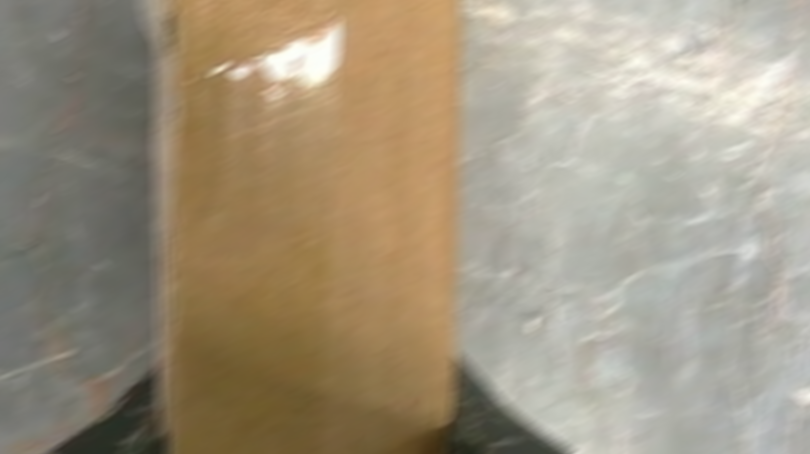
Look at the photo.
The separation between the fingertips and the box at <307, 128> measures 62 millimeters.
